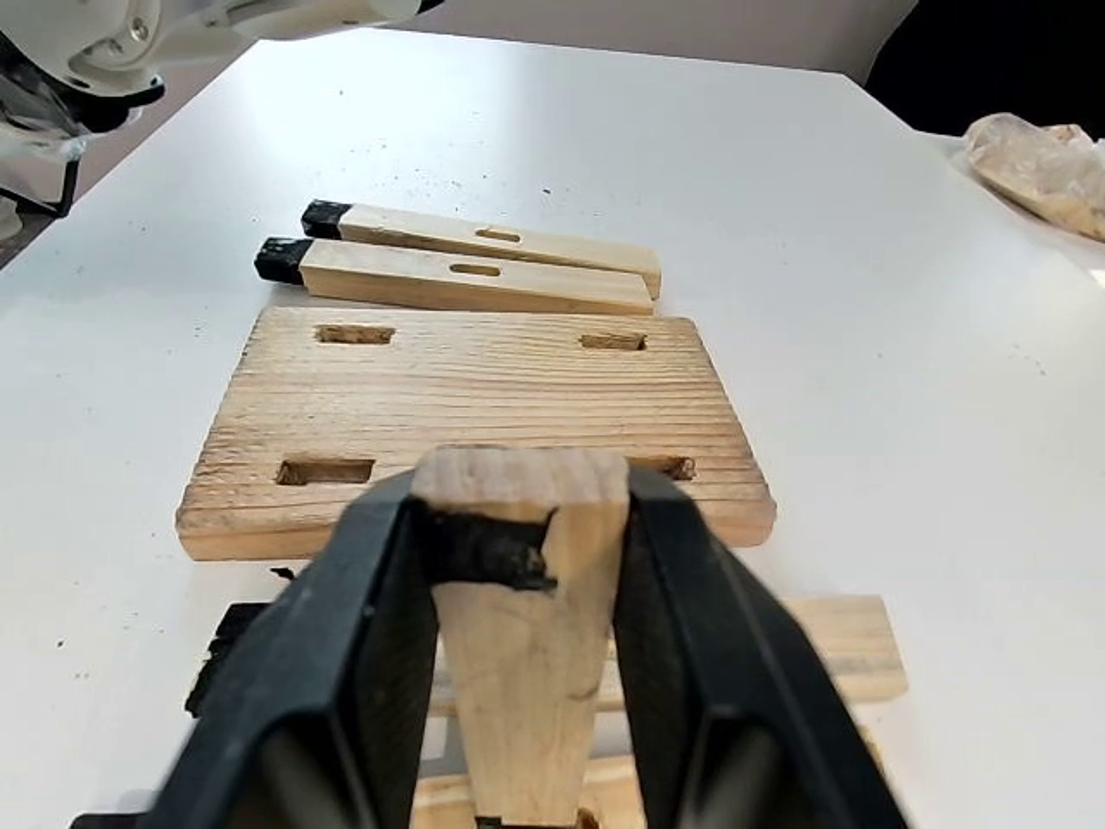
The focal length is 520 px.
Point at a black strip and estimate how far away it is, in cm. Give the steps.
Position in the image: (278, 259)
Edges: (277, 282), (285, 239)
Apparent size = √((285 − 277)² + (282 − 239)²) = 44 px
True size ≈ 2.7 cm
Depth = focal length × true size ÷ apparent size = 520 × 2.7 ÷ 44 = 31.9 cm
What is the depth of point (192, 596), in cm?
19.4
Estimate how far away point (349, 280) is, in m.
0.31
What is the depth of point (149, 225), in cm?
34.9
